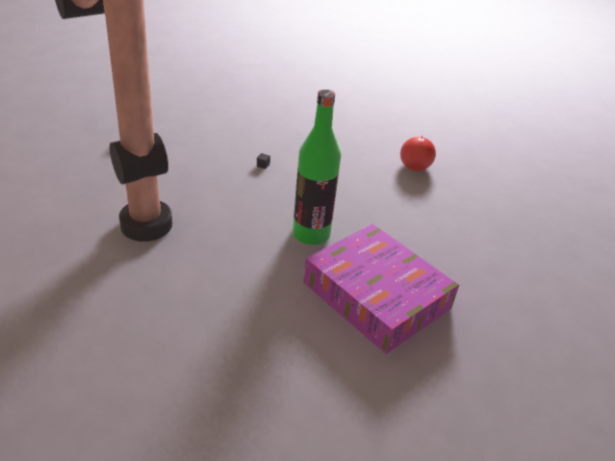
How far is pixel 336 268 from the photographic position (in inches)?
40.48

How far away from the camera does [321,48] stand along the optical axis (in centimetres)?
191.4

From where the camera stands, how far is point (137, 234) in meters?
1.114

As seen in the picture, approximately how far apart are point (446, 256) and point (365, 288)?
0.248 m

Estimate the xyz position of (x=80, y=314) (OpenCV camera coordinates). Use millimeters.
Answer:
(-377, 139, 977)

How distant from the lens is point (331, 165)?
1.054 metres

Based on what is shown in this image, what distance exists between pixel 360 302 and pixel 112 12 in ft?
1.904

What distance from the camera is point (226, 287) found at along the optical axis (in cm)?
105.5

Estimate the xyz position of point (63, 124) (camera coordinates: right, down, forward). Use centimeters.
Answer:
(-59.8, -25.9, 144.0)

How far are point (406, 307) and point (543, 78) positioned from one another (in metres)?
1.193

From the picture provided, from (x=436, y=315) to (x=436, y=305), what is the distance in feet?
0.103

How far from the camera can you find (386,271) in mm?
1031

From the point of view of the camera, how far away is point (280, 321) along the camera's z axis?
1002mm

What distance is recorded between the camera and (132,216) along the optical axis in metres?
1.121

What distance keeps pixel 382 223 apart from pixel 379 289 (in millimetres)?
263

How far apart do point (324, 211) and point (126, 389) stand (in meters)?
0.472

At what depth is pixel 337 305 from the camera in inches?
40.21

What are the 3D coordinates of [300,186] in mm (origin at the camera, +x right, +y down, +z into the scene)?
(-12, -81, 1094)
